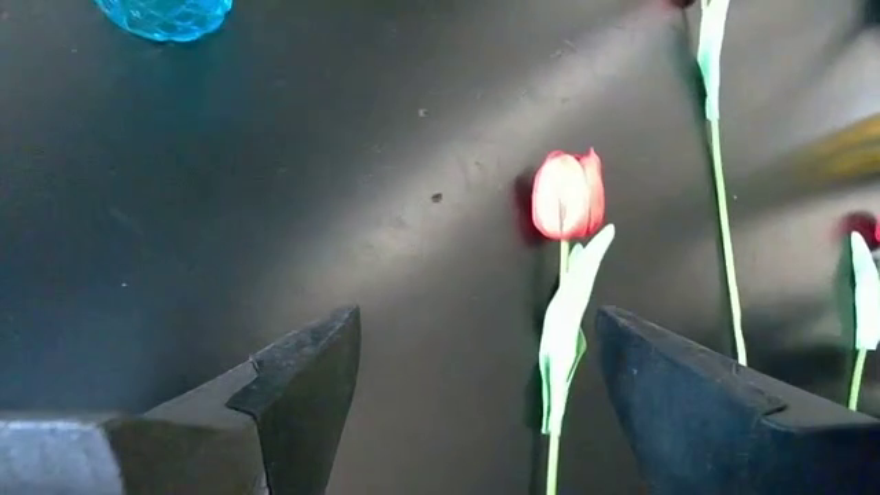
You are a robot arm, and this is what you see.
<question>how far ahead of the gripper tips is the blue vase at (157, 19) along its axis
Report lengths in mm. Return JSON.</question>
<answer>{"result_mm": 97}</answer>
